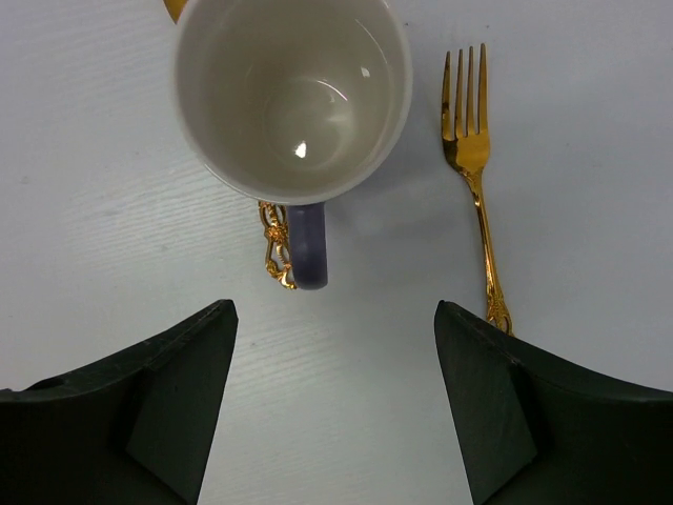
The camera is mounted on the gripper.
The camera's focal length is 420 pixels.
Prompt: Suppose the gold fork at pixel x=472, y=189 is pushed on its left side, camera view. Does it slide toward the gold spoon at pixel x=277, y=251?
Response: no

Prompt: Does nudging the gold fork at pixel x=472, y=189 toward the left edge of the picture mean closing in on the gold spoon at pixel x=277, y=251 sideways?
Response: yes

